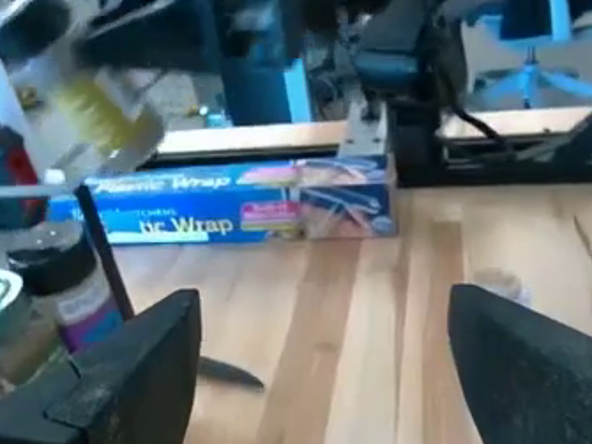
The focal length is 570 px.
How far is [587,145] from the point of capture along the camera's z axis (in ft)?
1.770

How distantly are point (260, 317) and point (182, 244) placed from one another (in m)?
0.148

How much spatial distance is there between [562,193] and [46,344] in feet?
1.519

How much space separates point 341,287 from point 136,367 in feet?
1.355

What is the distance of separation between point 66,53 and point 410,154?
1.245 ft

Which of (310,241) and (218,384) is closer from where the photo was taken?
(218,384)

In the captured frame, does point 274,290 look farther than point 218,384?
Yes

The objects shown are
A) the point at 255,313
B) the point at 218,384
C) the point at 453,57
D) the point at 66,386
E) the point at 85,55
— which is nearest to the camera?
the point at 66,386

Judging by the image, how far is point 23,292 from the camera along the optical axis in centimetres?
28.3

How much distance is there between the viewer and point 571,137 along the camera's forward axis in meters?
0.542

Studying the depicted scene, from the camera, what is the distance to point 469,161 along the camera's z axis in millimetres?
582

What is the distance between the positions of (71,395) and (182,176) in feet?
1.681

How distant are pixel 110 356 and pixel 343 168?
0.462 m

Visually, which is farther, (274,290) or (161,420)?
(274,290)

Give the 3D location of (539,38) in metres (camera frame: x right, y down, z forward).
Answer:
(0.829, -0.627, 1.973)

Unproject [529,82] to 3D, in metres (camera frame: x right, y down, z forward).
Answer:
(0.884, -0.532, 2.205)

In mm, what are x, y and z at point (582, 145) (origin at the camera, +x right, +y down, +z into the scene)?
(265, -71, 541)

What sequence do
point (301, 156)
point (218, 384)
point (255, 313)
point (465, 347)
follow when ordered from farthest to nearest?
1. point (301, 156)
2. point (255, 313)
3. point (218, 384)
4. point (465, 347)

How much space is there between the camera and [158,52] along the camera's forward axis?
309mm

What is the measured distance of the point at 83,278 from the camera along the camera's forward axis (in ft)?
0.996

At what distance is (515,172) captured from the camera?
566mm

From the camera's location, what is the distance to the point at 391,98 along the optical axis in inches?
21.92

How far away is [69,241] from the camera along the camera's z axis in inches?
11.85
